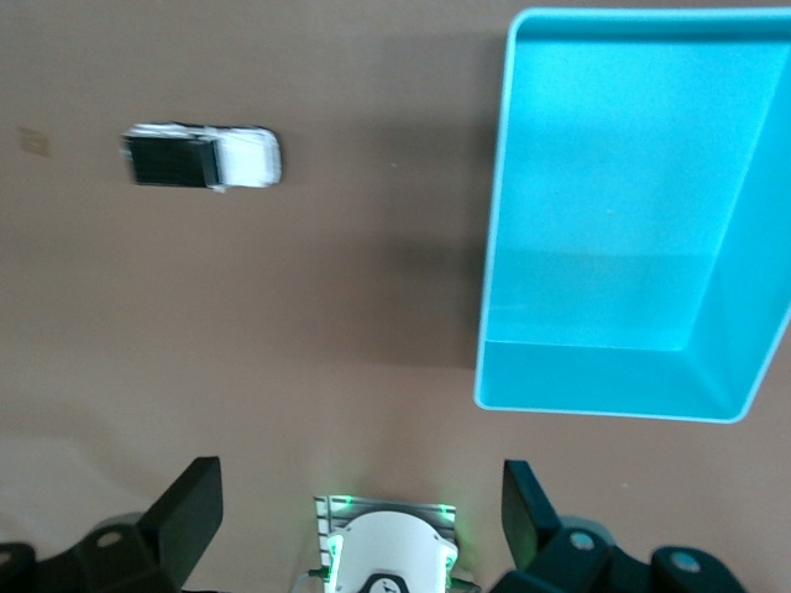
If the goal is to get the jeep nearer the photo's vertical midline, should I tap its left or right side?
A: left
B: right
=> A
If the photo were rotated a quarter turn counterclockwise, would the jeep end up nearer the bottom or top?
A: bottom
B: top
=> A
